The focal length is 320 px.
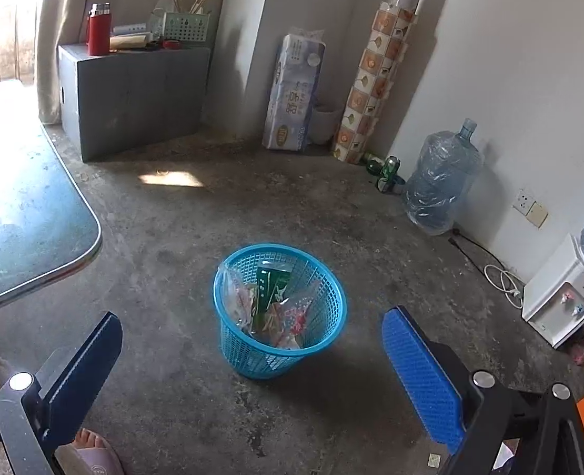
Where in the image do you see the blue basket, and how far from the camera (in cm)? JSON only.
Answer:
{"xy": [278, 355], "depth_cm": 49.3}

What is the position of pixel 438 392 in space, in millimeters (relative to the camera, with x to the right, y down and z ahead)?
(41, 42, 75)

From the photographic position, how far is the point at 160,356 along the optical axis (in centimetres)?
62.2

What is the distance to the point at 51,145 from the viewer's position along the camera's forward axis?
30.6cm

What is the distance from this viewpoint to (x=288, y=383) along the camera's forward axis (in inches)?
26.29

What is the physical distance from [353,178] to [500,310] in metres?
0.856

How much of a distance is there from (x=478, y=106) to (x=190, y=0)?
50.72 inches

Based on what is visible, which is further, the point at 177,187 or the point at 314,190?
the point at 314,190

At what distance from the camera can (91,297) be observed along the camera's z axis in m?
0.660

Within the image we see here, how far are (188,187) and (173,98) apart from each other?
39.1 centimetres

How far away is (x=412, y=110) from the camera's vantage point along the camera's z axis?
4.524 feet

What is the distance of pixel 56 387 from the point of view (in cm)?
6.1

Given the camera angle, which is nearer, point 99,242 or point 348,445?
point 99,242

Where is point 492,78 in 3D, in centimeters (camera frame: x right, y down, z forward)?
(87.7, -64.7, 106.4)

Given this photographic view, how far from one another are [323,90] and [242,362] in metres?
1.321

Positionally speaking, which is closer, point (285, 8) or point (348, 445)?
point (348, 445)

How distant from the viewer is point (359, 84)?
130.5cm

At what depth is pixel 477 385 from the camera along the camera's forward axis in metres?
0.069
